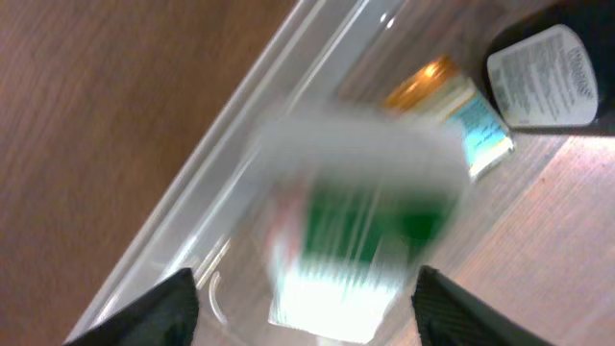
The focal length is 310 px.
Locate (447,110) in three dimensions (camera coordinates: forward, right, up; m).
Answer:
(0.133, 0.059, 0.027)

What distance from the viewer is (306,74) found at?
172mm

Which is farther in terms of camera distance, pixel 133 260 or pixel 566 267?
pixel 133 260

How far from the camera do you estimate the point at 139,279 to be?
0.634 ft

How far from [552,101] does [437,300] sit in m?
0.088

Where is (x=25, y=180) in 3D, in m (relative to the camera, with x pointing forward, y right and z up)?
(0.196, -0.180, -0.004)

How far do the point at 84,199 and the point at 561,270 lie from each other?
0.281 metres

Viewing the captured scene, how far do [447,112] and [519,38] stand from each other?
3.8 centimetres

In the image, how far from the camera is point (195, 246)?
18.8 centimetres

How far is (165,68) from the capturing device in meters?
0.180

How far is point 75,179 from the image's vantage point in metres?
0.192

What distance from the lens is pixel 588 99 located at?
9.7cm

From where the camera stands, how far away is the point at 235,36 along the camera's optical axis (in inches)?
6.87

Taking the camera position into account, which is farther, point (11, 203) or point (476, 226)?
point (11, 203)

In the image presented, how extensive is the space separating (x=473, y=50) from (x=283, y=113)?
10.6 cm

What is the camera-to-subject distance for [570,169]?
0.162m

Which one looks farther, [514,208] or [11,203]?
[11,203]
